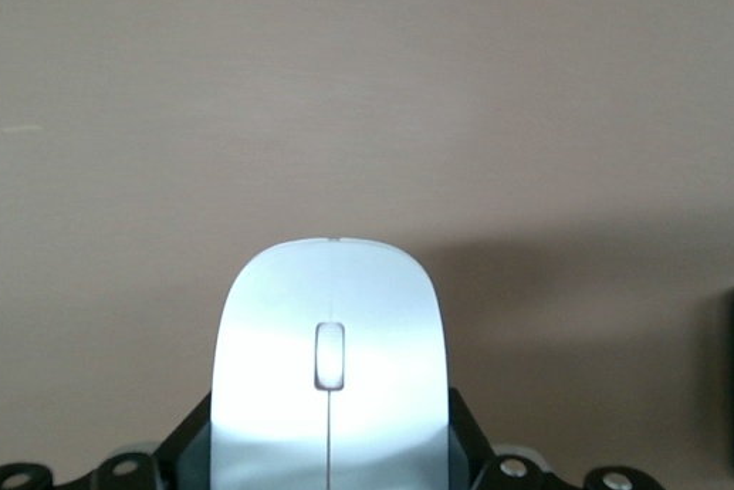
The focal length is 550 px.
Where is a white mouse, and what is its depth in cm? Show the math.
Location: (328, 404)
Opposite edges: (212, 388), (446, 388)
Span in pixels = 446 - 212 = 234 px
Actual span: about 5.8 cm
Distance = focal length * actual span / span in pixels = 550 * 5.8 / 234 = 13.6 cm
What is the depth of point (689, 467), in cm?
24.3
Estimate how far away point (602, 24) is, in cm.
23.9
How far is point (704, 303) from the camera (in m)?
0.24
